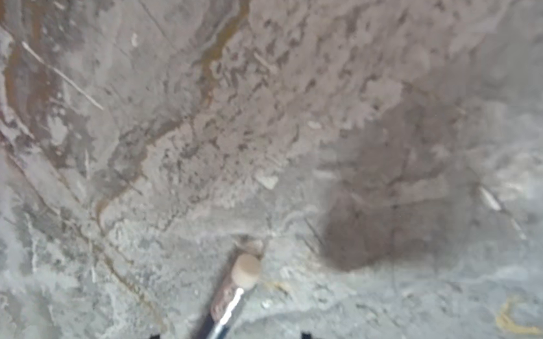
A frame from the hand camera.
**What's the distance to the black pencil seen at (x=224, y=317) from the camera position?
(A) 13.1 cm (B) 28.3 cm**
(A) 13.1 cm

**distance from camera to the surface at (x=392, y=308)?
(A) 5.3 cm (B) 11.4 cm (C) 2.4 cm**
(B) 11.4 cm

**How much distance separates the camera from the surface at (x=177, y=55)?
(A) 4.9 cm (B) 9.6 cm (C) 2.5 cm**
(B) 9.6 cm

